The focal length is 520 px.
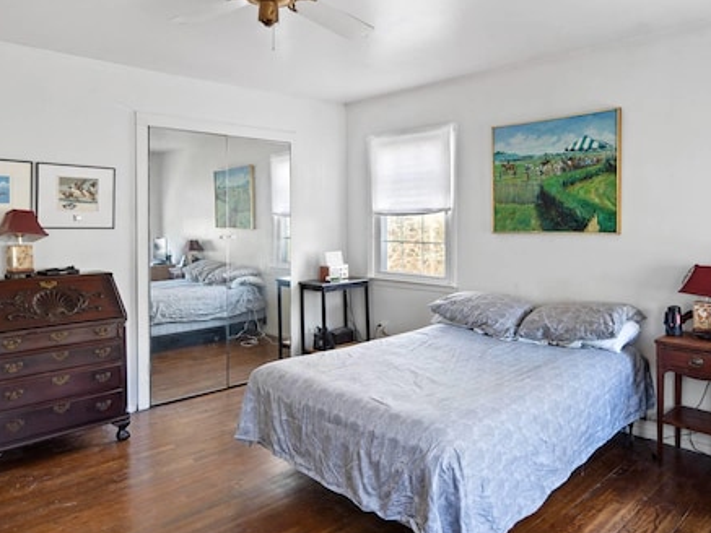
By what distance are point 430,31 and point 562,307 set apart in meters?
1.93

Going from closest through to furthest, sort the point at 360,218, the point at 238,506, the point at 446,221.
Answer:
the point at 238,506 < the point at 446,221 < the point at 360,218

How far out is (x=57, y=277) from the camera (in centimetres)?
342

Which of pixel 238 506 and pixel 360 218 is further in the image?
pixel 360 218

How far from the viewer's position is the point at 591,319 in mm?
3076

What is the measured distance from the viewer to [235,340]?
4547 mm

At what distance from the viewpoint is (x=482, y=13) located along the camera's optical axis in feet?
9.28

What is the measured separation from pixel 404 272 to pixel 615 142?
2165mm

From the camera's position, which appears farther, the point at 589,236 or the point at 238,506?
the point at 589,236

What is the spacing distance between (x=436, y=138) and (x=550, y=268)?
1.49 meters

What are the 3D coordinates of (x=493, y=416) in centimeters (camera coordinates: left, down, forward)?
(-57, 62, 214)

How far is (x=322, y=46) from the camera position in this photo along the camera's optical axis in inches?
135

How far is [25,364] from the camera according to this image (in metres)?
3.18

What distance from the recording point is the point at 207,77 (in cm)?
422

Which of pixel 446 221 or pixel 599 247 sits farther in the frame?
pixel 446 221

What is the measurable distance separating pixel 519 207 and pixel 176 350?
2.91 meters

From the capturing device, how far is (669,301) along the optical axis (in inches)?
124

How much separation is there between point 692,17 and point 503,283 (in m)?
2.11

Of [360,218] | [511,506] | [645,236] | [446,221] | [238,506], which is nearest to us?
[511,506]

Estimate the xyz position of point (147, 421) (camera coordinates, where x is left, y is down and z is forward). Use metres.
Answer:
(1.49, 1.11, 3.89)

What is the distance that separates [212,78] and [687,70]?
3.42 meters

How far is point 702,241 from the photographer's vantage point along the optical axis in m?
3.00

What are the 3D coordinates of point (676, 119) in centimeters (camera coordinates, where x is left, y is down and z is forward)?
(-197, -90, 305)
